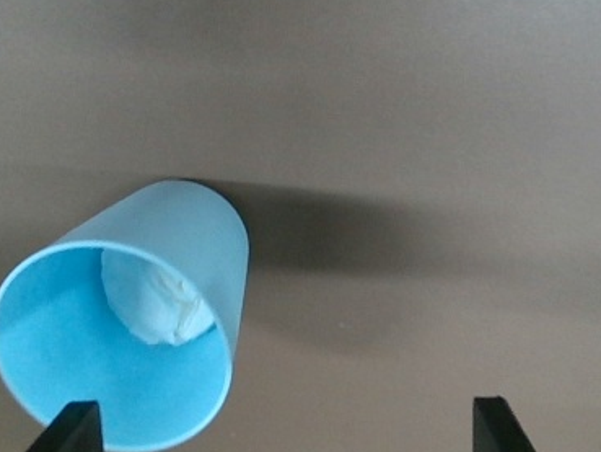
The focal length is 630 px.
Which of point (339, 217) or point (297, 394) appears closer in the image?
point (339, 217)

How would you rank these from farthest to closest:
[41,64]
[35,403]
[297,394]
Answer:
[297,394]
[41,64]
[35,403]

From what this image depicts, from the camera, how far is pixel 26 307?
0.724 ft

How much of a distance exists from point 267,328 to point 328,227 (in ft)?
0.19

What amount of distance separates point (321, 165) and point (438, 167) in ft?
0.15

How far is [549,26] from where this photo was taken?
0.708 feet

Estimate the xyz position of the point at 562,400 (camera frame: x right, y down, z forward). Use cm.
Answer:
(11.7, 7.8, 28.1)

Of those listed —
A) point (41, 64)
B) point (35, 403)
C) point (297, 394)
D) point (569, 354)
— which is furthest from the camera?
point (297, 394)

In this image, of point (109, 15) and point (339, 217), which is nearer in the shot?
point (109, 15)

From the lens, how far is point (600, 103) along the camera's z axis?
0.738 ft

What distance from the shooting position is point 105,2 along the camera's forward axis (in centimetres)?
23.3

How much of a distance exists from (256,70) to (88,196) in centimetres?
9.1

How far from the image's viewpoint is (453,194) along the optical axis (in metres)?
0.25

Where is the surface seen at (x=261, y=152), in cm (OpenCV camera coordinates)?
(-1.5, -2.9, 25.0)

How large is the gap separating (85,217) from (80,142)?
3.4 cm

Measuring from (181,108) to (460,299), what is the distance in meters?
0.14

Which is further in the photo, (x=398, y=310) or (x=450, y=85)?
(x=398, y=310)

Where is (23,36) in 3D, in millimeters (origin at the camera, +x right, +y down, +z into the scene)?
(-107, -73, 242)

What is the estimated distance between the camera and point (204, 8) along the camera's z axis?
22.9cm

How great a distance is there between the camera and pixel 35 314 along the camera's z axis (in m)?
0.23

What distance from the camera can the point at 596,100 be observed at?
0.22 meters

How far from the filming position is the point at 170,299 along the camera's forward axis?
260mm

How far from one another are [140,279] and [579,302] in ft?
0.59
